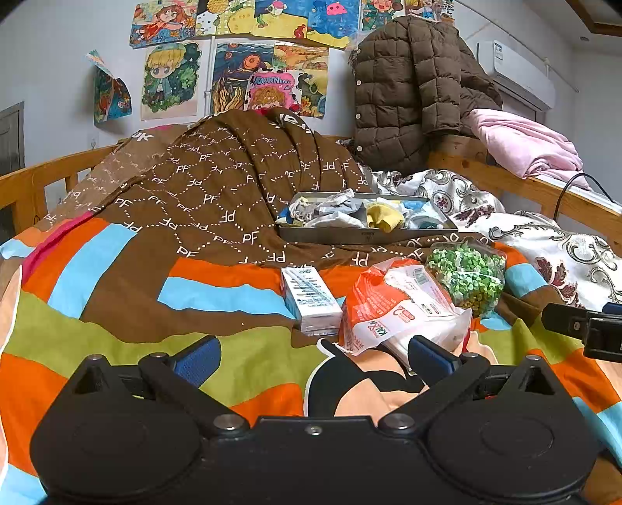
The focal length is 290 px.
the small white carton @ [311, 299] width, estimated (centimeters) = 6.0
